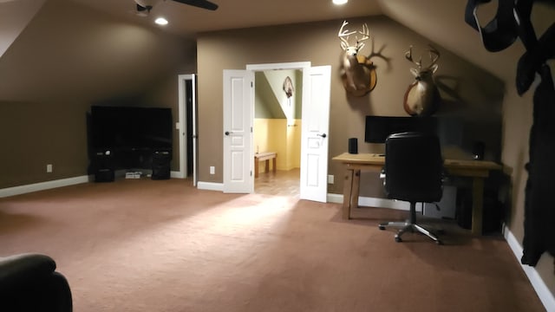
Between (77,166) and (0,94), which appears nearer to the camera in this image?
(0,94)

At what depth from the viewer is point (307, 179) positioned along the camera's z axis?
514 centimetres

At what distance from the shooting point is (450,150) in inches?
172

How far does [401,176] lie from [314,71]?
2272mm

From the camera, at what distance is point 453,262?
2893 mm

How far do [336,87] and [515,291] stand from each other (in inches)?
130

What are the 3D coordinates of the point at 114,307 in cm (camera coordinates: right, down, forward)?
(-100, 93, 213)

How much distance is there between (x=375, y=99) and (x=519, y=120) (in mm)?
1776

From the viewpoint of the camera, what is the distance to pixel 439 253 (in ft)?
10.1

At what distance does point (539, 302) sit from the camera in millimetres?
2254

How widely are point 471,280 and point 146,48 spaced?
5.75 meters

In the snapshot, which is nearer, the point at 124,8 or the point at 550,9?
the point at 550,9

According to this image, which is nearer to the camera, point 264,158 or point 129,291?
point 129,291

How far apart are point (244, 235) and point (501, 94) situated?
3.44 metres

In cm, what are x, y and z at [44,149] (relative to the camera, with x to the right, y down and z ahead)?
(-383, -11, 571)

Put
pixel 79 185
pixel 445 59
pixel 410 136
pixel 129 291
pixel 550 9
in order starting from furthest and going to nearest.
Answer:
pixel 79 185, pixel 445 59, pixel 410 136, pixel 129 291, pixel 550 9

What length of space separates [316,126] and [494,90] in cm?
223

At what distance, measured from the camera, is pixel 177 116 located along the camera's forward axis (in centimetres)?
706

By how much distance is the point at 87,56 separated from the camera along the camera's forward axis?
5324 millimetres

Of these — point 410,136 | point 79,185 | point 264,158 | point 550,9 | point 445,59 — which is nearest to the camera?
point 550,9

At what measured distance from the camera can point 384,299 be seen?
7.41 ft

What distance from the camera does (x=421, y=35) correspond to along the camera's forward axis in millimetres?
4434

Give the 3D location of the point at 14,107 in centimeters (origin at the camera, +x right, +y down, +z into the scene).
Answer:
(-396, -72, 521)
